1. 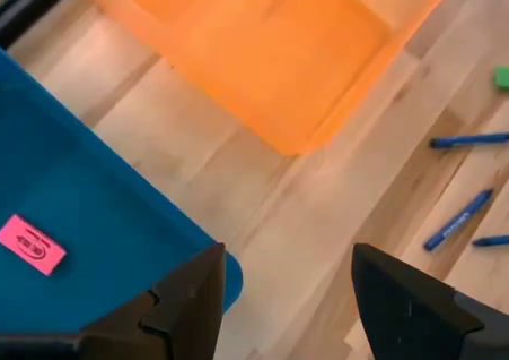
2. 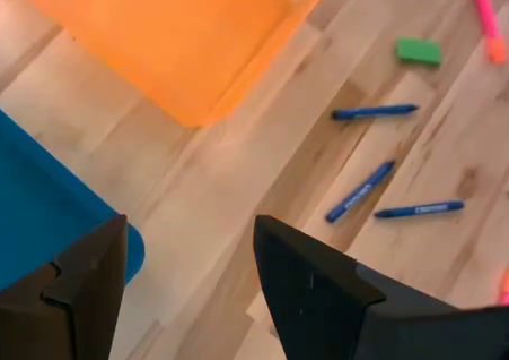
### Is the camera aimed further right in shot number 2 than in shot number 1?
yes

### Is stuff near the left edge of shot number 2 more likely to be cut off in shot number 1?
no

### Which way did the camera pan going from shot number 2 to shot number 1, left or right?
left

